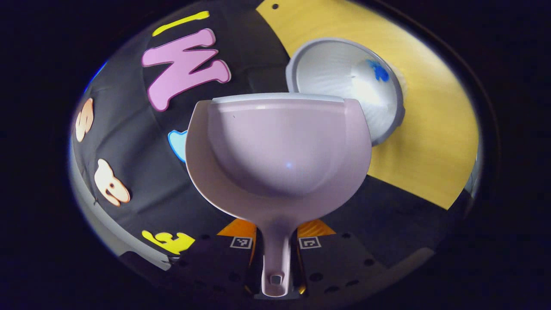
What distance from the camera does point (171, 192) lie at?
1.331 feet

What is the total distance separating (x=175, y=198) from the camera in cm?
41.7

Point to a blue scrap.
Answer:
(379, 71)

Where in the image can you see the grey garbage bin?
(297, 64)

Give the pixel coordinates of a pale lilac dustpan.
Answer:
(280, 150)
